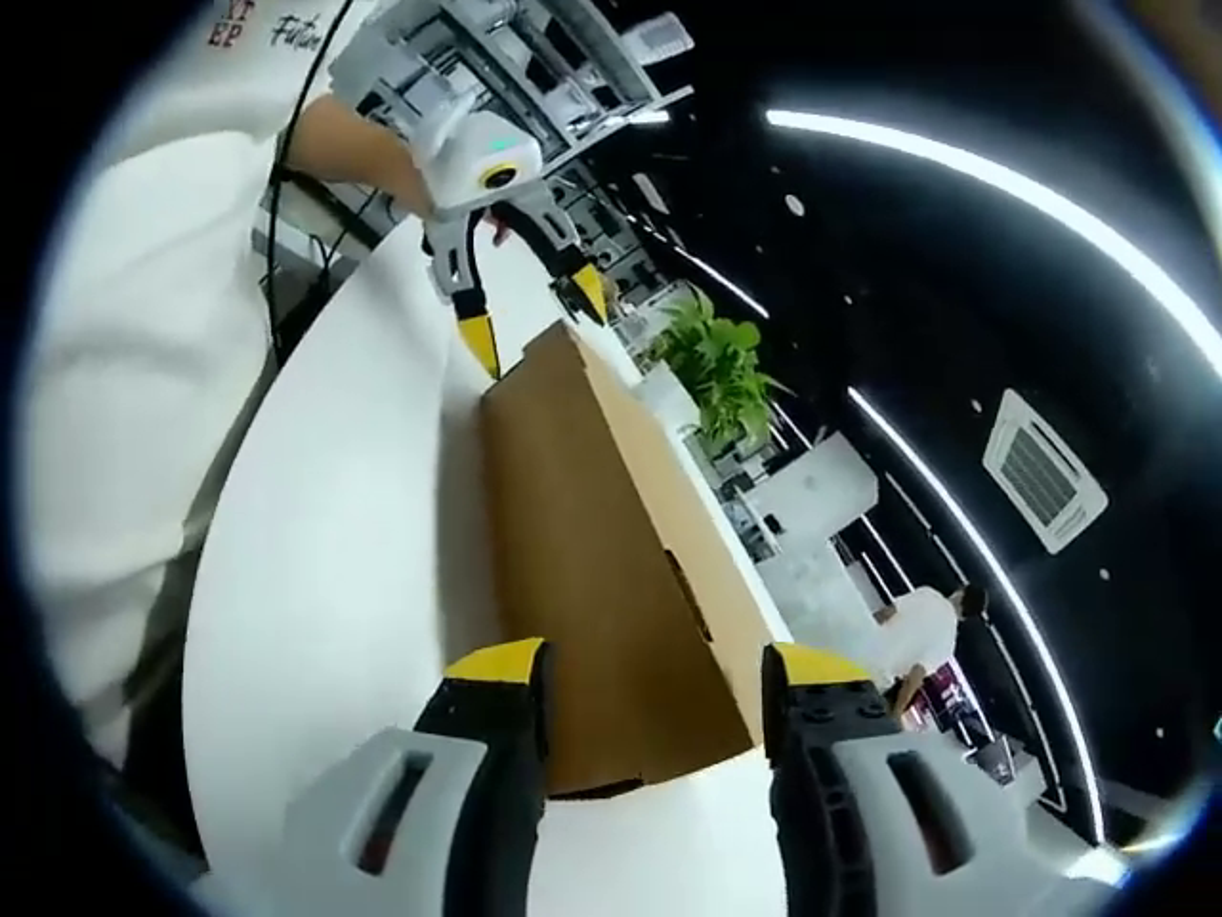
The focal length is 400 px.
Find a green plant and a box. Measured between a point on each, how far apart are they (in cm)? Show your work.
Green plant: at (711, 354), depth ≈ 79.1 cm
Box: at (617, 568), depth ≈ 16.0 cm
Difference across the image ≈ 30.9 cm
Depth difference = 79.1 - 16.0 = 63.1 cm
Straight-line distance = sqrt(difference across the image^2 + depth difference^2) = sqrt(30.9^2 + 63.1^2) = 70.3 cm
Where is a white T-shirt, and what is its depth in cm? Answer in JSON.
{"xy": [919, 635], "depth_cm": 165.5}
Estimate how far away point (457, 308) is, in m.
0.239
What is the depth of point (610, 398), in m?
0.253
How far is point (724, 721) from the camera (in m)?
0.109
